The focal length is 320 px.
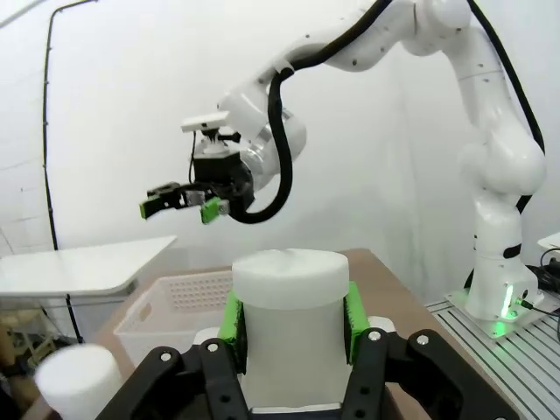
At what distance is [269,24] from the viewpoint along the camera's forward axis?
118.0 cm

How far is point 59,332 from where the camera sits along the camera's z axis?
166.4 cm

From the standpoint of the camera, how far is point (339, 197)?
1.333 m

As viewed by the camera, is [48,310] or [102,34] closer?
[102,34]

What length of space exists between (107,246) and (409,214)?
4.550ft

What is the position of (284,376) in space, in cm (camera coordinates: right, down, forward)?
(-0.1, 6.7, 12.8)

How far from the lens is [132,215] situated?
4.591 ft

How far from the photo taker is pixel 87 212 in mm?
1413

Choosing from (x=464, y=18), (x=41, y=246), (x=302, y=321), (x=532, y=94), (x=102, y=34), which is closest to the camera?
(x=302, y=321)

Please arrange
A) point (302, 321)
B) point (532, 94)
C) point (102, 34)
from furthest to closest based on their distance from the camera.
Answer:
point (102, 34) → point (532, 94) → point (302, 321)

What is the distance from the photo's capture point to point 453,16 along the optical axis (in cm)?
40.0

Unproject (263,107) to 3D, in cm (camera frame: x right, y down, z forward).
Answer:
(-3.6, -19.0, 48.4)

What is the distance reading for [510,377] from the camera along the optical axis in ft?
1.351

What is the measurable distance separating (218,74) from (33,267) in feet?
3.858

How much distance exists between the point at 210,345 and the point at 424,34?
59.0cm

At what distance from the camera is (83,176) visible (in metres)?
1.379

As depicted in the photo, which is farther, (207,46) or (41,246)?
(41,246)

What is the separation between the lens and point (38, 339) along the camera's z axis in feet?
5.493

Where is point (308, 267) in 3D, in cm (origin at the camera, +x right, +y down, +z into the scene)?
(0.9, 1.8, 13.2)

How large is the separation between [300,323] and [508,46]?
1581 millimetres

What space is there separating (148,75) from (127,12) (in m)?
0.414

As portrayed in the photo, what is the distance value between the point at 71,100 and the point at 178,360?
1.773 meters

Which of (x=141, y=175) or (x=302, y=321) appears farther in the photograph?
(x=141, y=175)
